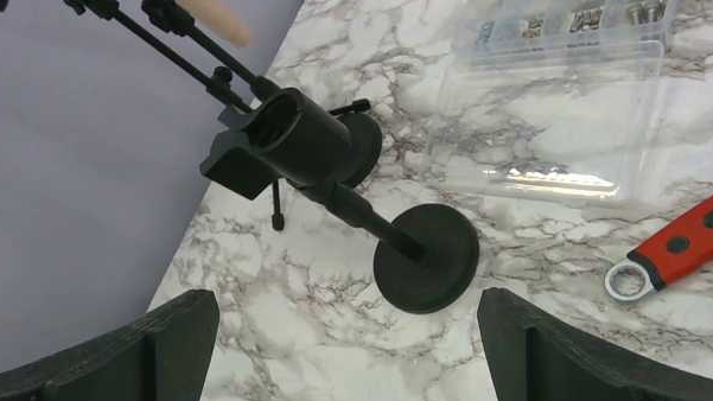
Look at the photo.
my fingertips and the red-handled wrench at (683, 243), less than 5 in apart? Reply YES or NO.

NO

